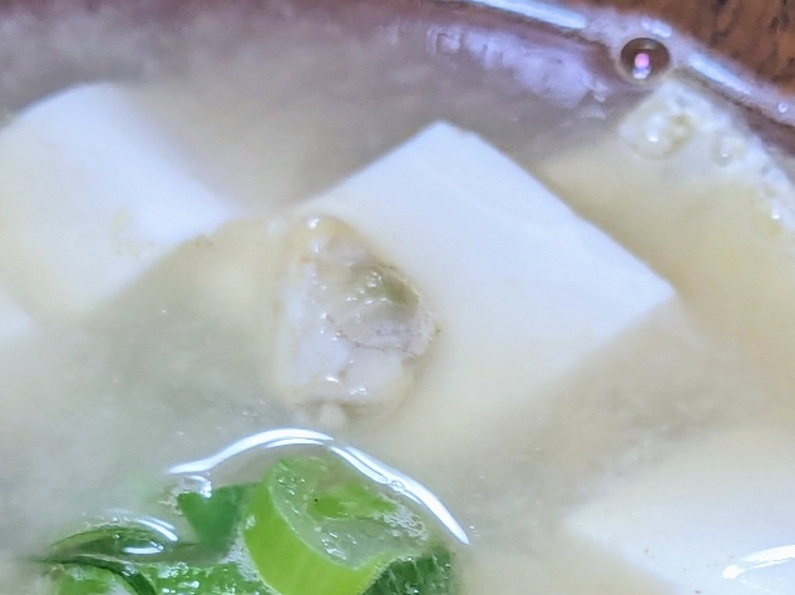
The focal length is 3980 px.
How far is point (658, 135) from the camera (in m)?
0.218
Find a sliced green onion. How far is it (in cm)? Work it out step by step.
Position in the image: (260, 575)
Endpoints: (54, 590), (450, 565)
Size in pixels = sqrt((450 - 54)**2 + (590 - 565)**2) = 397 px
Actual size ~ 1.9 cm
Distance = focal length * actual size / size in pixels = 3980 * 1.9 / 397 = 19.0 cm
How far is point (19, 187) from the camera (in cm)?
21.2
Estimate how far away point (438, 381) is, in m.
0.206
